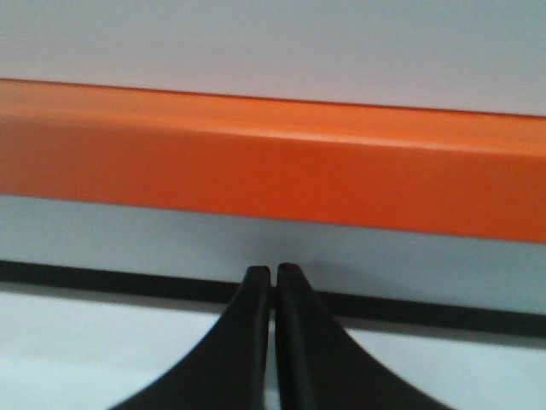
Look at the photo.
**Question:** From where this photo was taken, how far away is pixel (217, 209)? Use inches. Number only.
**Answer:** 3.9

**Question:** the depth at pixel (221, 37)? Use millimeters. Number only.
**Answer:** 93

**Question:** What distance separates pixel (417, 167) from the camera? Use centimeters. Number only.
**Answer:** 8.7

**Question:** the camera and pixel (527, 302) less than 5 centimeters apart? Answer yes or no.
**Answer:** No

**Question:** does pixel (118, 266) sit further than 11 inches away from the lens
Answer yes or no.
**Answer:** No

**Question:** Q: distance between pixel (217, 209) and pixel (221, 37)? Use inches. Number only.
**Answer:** 1.5

